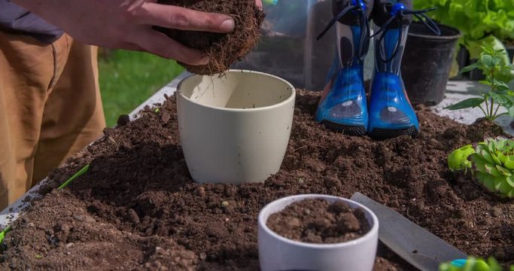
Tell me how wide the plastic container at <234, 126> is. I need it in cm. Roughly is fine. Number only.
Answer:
14
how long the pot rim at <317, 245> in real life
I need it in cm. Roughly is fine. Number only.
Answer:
12
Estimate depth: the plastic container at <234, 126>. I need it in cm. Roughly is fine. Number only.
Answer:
117
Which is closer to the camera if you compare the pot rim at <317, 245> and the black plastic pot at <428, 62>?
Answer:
pot rim
